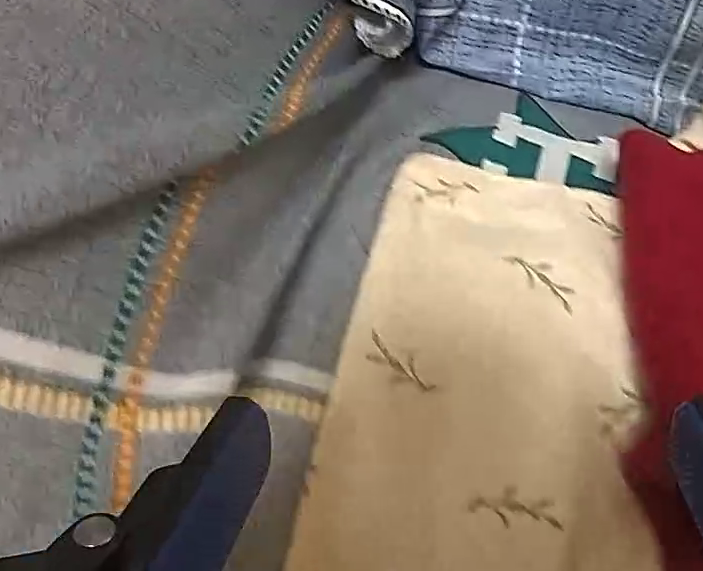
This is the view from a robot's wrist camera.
farthest of the spot at column 97, row 185 and the spot at column 669, row 227: the spot at column 669, row 227
greater camera distance (the cream leaf-print cloth at pixel column 481, row 386, the spot at column 88, row 355): the cream leaf-print cloth at pixel column 481, row 386
